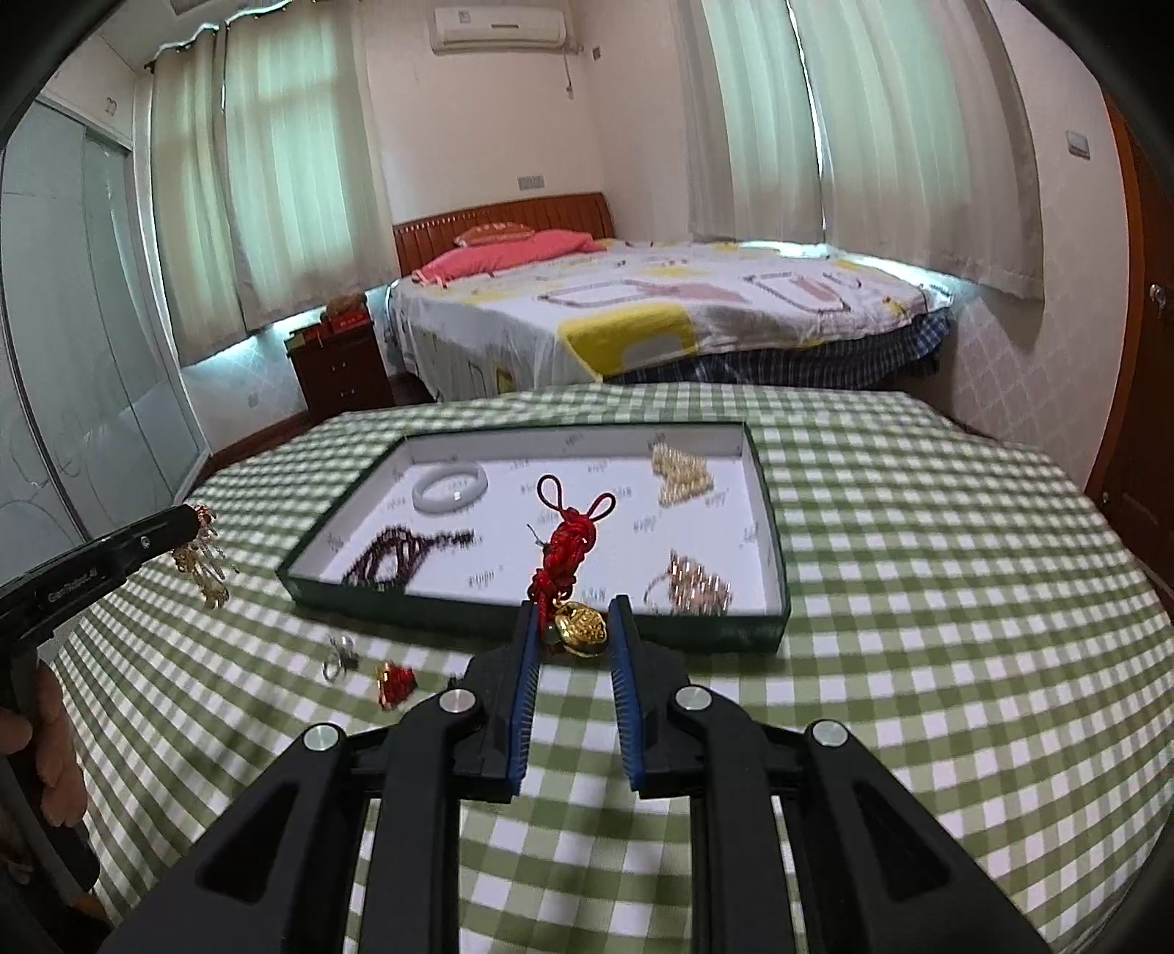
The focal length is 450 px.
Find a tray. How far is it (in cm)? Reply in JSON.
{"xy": [646, 534], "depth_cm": 30.8}
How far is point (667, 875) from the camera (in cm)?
13.1
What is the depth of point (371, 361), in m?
2.01
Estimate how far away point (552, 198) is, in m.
2.34
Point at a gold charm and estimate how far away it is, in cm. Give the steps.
Pixel: (580, 627)
Edges: (572, 602), (591, 657)
Span in the image = sqrt((591 - 572)^2 + (657 - 602)^2) = 58 px
True span: about 1.6 cm
Depth = focal length * true span / span in the image = 450 * 1.6 / 58 = 12.4 cm
